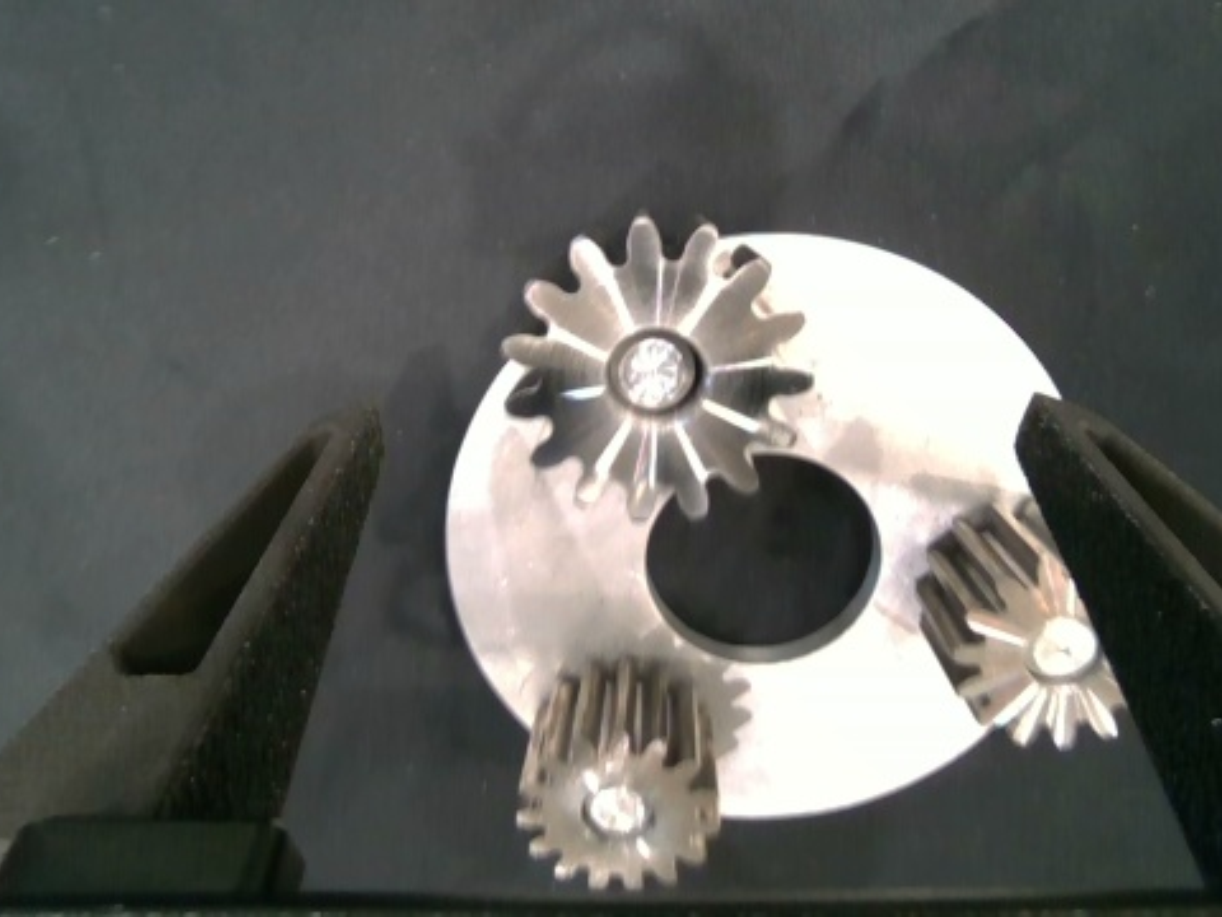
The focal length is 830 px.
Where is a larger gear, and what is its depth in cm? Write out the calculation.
Position in the image: (655, 380)
Edges: (547, 282), (756, 445)
Size in pixels = √((756 − 547)² + (445 − 282)²) = 265 px
True size ≈ 4.3 cm
Depth = focal length × true size / size in pixels = 830 × 4.3 / 265 = 13.5 cm
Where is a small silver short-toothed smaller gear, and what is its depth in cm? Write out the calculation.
Position in the image: (617, 788)
Edges: (523, 773), (714, 773)
Size in pixels = 714 − 523 = 191 px
True size ≈ 4.0 cm
Depth = focal length × true size / size in pixels = 830 × 4.0 / 191 = 17.4 cm
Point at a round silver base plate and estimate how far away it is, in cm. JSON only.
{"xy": [843, 717], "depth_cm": 18.8}
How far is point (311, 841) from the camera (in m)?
0.218
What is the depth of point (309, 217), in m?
0.166
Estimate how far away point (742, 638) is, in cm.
18.8
